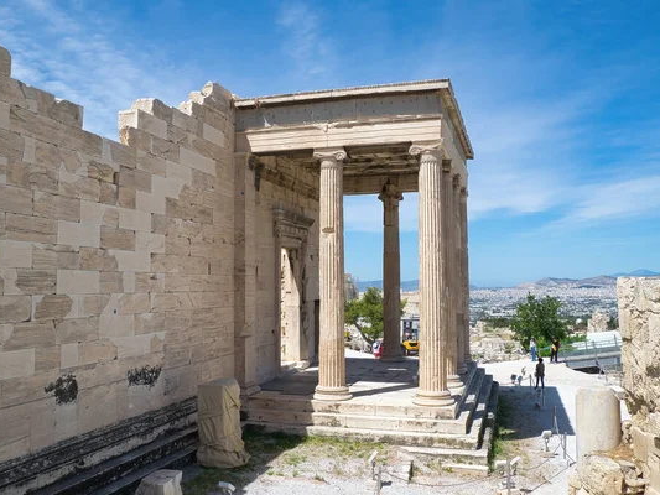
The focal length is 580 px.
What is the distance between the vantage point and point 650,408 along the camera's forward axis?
21.1 ft

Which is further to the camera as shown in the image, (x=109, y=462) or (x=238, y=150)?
(x=238, y=150)

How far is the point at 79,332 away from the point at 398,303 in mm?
12124

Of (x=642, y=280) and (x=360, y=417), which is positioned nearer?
(x=642, y=280)

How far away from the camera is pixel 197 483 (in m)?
10.5

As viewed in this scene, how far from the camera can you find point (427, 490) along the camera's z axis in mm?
10485

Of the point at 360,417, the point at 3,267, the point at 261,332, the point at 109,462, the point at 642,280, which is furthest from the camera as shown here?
the point at 261,332

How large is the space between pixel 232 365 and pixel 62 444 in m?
5.50

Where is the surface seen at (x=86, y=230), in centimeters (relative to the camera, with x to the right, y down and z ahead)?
(-421, -29, 1014)

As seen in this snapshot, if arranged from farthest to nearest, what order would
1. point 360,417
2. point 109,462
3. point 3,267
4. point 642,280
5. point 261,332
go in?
1. point 261,332
2. point 360,417
3. point 109,462
4. point 3,267
5. point 642,280

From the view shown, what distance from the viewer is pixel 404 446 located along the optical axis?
12.3 metres

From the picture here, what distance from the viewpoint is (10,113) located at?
878cm

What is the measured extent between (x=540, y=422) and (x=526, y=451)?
3.29 m

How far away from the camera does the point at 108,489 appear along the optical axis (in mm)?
9693

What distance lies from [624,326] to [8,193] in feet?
28.6

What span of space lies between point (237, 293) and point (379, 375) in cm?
518

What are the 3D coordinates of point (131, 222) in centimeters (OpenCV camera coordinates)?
(-382, -49, 1129)

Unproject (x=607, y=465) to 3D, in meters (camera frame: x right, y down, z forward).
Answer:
(3.12, 2.46, 6.51)

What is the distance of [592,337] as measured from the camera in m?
37.3

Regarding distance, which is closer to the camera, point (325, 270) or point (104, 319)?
point (104, 319)

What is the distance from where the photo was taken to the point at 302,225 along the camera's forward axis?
18.5 metres

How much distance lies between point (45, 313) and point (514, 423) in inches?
479

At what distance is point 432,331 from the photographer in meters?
13.3
